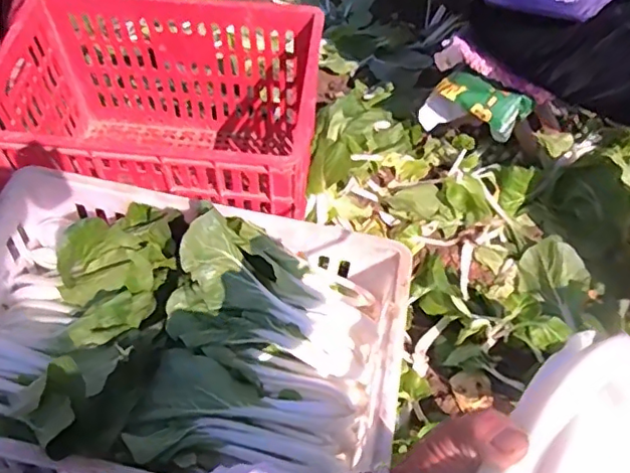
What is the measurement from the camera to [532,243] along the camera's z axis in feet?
3.649

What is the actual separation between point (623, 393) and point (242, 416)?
391 mm

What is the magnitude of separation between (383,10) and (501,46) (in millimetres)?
696

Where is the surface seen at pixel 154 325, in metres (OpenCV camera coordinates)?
(-0.175, 0.097, 0.610)

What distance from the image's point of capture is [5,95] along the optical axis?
0.888 meters

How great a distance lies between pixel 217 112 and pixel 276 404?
0.735m

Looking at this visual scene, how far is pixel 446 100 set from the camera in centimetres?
112.0

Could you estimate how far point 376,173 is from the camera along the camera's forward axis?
118.3cm

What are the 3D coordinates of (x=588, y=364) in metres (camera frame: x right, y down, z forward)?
(0.120, 0.057, 0.257)

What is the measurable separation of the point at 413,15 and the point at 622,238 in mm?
903

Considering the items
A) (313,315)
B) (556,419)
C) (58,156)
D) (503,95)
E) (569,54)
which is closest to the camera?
(556,419)

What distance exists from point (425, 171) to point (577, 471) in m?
1.035

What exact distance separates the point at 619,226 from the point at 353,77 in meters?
0.689

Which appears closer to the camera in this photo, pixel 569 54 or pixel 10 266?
pixel 10 266

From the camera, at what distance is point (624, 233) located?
105.6cm

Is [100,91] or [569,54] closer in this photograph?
[569,54]

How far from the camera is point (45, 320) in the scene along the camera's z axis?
2.084 ft

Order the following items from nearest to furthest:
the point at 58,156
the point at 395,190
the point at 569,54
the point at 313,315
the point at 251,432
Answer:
the point at 251,432 < the point at 313,315 < the point at 58,156 < the point at 569,54 < the point at 395,190

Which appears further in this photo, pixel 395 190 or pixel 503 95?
pixel 395 190

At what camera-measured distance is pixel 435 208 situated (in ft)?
3.739

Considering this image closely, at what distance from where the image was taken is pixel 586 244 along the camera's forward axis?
1.121m

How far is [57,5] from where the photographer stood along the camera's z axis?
96.4cm

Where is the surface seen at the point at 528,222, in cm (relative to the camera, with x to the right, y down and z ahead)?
(41.8, -2.5, 116.3)
